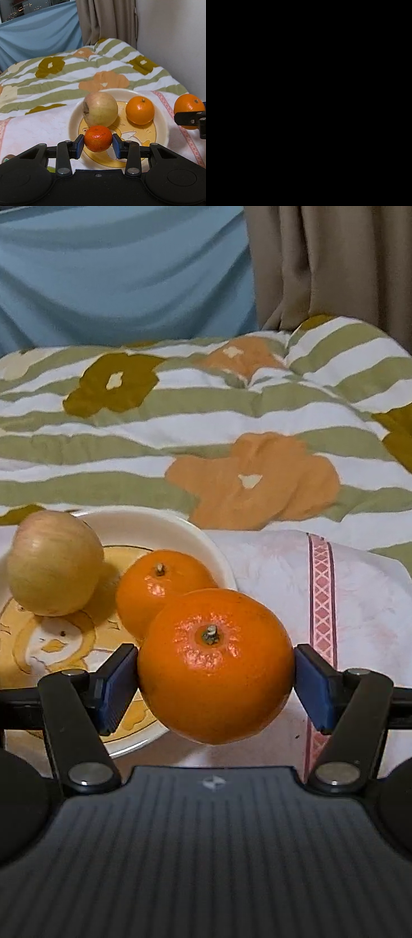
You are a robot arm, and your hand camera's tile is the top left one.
Length of the straight line joining the medium round orange near (140, 110) and the deep-orange mandarin near (98, 138), in centimeters?
11.6 cm.
Distance of point (183, 91) from the lens, in centimeters?
54.7 cm.
If you stretched a string from the big pale yellow apple near (100, 109) straight to point (177, 59), how long would it be, in centimeters?
93.0 cm.
